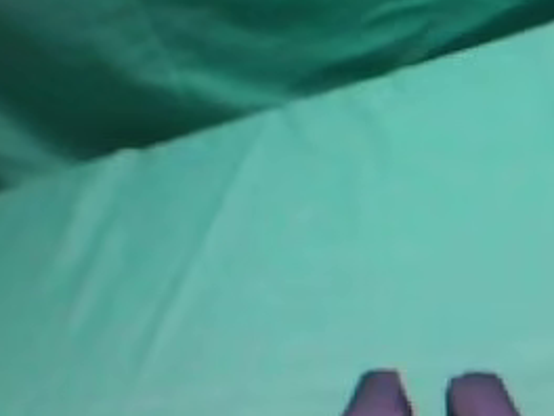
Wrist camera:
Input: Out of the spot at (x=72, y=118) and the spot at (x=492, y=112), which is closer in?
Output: the spot at (x=492, y=112)
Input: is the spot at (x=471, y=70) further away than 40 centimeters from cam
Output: yes
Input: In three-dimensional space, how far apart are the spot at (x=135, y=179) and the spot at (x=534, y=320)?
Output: 42.1 centimeters
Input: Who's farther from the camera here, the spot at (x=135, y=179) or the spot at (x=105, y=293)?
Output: the spot at (x=135, y=179)
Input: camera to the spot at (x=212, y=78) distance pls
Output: 82.3 centimeters
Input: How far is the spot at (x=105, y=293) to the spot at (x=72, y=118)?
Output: 26.5 centimeters
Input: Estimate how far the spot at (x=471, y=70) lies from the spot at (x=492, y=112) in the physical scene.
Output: 7.7 centimeters
